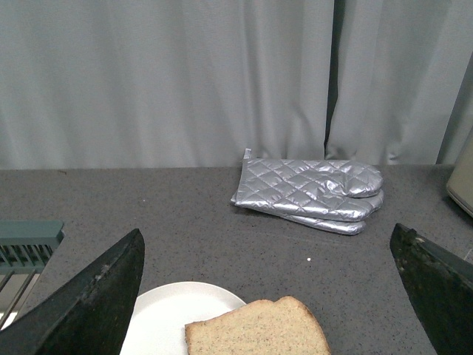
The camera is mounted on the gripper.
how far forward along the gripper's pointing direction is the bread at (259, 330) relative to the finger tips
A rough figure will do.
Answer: 4 inches
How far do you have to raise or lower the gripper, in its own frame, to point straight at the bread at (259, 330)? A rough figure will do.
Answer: down: 8 inches
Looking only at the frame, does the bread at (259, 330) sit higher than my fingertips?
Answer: no
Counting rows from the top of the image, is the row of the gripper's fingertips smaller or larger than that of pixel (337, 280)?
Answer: smaller
